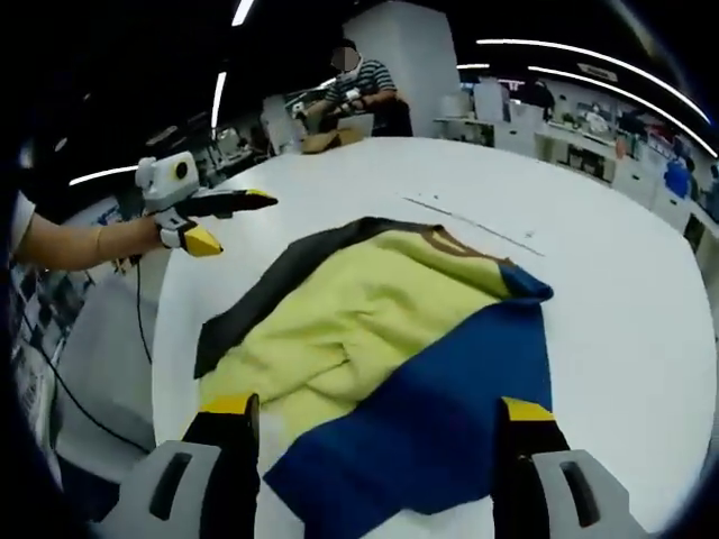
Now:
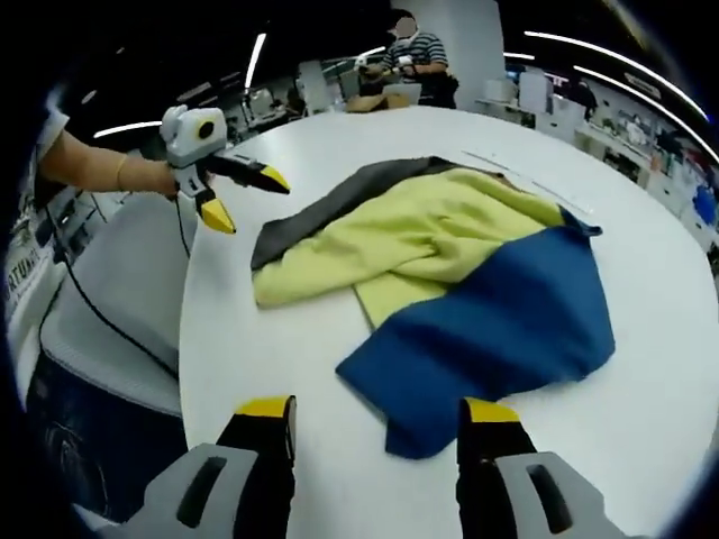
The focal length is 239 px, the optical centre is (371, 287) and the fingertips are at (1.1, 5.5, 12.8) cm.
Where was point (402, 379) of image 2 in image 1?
[312, 493]
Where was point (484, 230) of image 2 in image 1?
[403, 326]
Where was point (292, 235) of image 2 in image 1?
[225, 339]
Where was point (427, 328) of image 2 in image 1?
[330, 451]
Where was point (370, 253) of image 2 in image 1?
[285, 366]
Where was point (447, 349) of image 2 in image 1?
[349, 470]
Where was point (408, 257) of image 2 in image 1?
[320, 369]
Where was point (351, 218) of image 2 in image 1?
[268, 324]
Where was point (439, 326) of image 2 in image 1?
[341, 449]
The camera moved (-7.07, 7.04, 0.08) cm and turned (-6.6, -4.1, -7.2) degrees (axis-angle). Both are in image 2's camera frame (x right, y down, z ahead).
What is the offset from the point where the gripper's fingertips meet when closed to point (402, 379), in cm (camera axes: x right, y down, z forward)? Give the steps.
Match in image 1: (312, 493)
Lens distortion: too large to triangulate
Estimated depth ≈ 13.9 cm
Right of the camera ≈ 1.9 cm
Down from the camera ≈ 5.7 cm
From the fingertips = (right, down, depth) - fingertips = (1.9, 5.7, 13.9) - (1.1, 5.5, 12.8) = (0.8, 0.2, 1.1) cm
Would the fingertips close on that exact spot? maybe
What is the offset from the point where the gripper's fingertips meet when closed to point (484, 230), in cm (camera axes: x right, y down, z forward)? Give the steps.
Match in image 1: (403, 326)
Lens distortion: too large to triangulate
Estimated depth ≈ 21.4 cm
Right of the camera ≈ 11.3 cm
Down from the camera ≈ -5.6 cm
From the fingertips = (right, down, depth) - fingertips = (11.3, -5.6, 21.4) - (1.1, 5.5, 12.8) = (10.2, -11.1, 8.6) cm
Would the fingertips close on that exact spot? no
